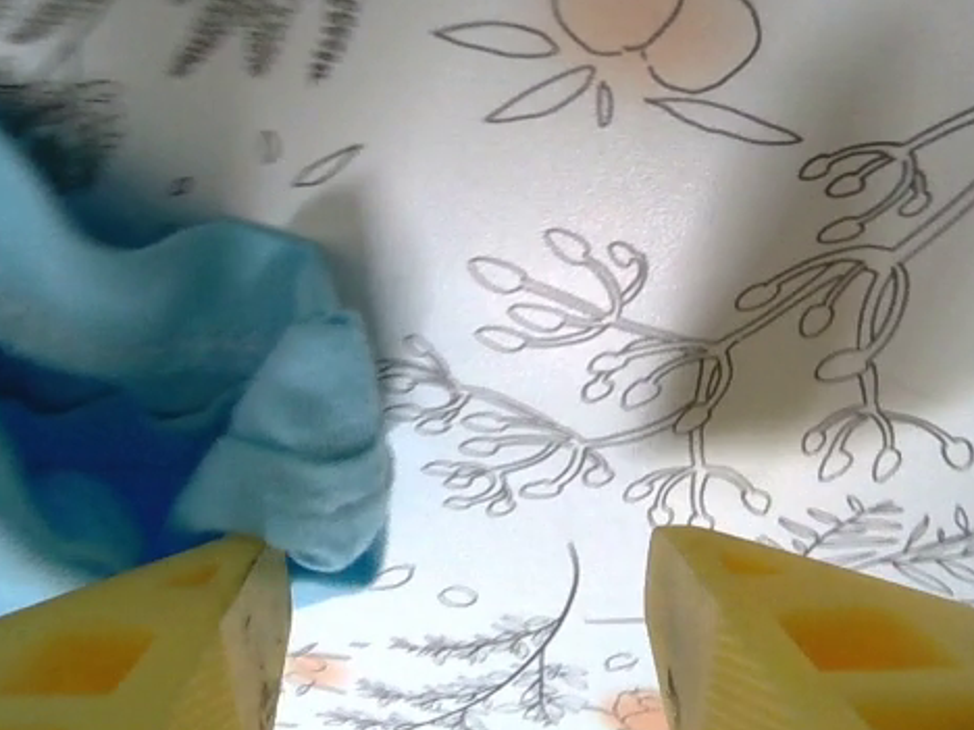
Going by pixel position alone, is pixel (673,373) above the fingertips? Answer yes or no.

yes

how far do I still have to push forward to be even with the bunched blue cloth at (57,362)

roughly 0.3 in

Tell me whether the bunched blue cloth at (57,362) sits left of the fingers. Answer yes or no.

yes

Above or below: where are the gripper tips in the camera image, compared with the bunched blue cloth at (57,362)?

below

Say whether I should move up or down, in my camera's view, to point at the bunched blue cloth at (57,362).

up

